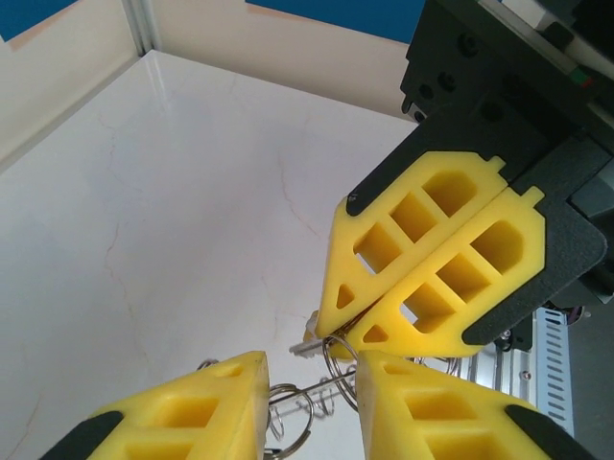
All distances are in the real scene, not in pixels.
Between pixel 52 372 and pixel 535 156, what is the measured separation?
0.497 metres

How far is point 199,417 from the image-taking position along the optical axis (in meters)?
0.072

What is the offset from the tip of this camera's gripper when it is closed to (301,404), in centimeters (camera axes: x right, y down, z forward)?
(-0.8, 15.6, 31.5)

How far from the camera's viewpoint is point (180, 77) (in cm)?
74.7

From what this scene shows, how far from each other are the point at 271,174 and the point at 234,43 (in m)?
0.330

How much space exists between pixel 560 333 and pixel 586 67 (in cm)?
49.1

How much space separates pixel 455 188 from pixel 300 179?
1.688ft

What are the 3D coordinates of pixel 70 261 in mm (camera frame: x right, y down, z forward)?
(-312, 42, 492)

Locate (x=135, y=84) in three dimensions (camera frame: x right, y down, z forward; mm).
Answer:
(-331, -279, 722)

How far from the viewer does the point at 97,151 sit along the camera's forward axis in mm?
611

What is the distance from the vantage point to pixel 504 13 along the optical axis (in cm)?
9.6

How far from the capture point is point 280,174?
0.610 m

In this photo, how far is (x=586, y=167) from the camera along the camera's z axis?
0.285 ft

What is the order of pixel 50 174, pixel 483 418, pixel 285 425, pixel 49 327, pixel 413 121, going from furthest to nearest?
pixel 413 121, pixel 50 174, pixel 49 327, pixel 285 425, pixel 483 418

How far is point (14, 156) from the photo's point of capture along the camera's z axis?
601mm

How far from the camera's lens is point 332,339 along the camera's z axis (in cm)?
10.3

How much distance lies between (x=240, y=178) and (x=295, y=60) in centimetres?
29.4

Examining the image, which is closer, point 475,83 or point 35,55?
point 475,83

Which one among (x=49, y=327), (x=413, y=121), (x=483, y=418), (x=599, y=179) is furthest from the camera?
(x=413, y=121)

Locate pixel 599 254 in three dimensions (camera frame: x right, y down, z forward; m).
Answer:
(0.067, 0.006, 0.086)

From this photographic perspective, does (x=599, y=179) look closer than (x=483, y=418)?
No

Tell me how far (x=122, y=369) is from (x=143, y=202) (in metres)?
0.243

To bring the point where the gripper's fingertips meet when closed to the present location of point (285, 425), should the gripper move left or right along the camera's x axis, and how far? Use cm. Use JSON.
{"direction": "left", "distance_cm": 2.5}

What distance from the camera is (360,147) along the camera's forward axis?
662mm

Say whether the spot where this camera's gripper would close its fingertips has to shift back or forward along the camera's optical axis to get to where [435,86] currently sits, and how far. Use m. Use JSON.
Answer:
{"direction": "forward", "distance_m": 0.024}

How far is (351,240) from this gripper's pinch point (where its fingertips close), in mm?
34

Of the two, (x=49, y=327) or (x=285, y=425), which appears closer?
(x=285, y=425)
